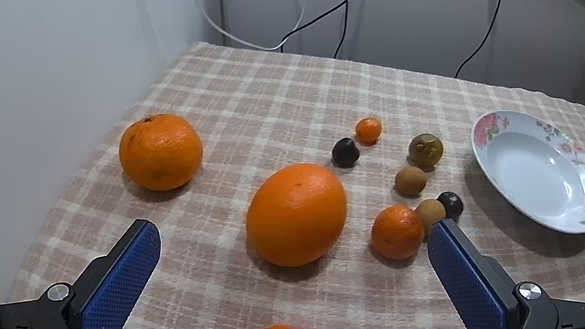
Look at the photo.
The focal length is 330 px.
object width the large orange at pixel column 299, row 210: 6.1 centimeters
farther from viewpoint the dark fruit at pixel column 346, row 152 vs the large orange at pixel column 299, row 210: The dark fruit
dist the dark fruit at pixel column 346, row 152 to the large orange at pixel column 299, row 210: 11.3 centimeters
